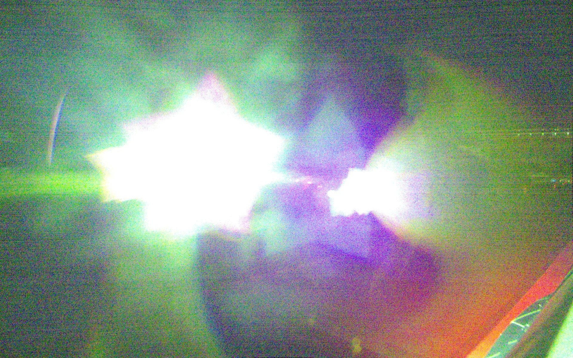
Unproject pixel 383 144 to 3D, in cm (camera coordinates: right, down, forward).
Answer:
(1338, -398, 3951)

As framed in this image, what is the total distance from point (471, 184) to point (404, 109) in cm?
1875

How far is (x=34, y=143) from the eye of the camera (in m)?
27.6

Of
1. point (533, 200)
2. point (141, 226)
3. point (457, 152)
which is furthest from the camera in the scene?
point (457, 152)

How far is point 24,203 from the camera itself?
8256 mm

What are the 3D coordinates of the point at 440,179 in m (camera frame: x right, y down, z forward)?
(16.08, 0.34, 30.17)

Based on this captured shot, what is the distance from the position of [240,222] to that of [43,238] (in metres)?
4.68

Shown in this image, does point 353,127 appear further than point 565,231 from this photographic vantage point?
Yes

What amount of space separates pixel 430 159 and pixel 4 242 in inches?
1540

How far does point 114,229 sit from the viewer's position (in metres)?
7.30

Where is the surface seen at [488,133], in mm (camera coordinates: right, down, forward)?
(30104, -5915, 43223)

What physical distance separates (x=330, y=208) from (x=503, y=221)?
610 cm

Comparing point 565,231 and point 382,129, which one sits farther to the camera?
point 382,129

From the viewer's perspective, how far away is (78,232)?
23.0 feet

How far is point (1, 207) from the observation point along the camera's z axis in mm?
7481

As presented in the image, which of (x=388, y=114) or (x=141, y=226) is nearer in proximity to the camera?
(x=141, y=226)

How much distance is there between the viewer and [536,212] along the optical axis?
43.4 feet

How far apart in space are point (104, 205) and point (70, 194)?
999mm

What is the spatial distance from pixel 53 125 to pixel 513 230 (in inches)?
1568

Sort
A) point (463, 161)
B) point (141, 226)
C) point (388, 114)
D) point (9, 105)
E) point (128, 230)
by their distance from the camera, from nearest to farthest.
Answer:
point (128, 230), point (141, 226), point (9, 105), point (463, 161), point (388, 114)

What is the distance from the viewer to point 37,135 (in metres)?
27.6

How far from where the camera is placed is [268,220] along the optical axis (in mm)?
9684

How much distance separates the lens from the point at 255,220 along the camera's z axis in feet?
31.1
